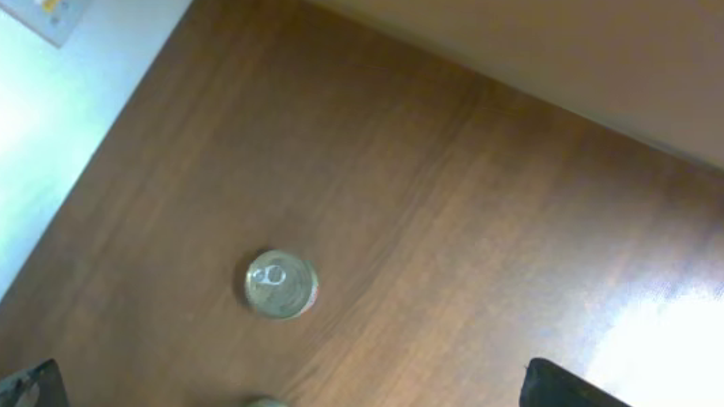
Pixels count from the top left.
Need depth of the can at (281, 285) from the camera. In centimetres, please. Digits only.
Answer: 47.7
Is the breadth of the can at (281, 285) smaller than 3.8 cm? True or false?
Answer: false
